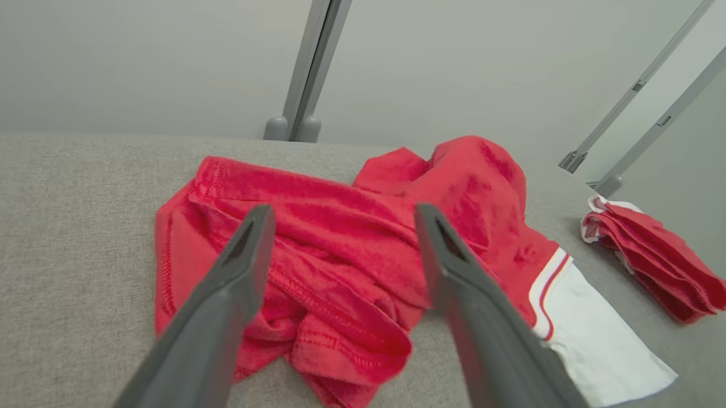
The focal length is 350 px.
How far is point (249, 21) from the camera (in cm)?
50.3
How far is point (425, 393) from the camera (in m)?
0.193
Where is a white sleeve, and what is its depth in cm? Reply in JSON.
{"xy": [616, 370], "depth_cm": 25.2}
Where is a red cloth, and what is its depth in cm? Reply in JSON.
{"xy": [347, 298], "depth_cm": 16.7}
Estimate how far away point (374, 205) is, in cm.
21.0
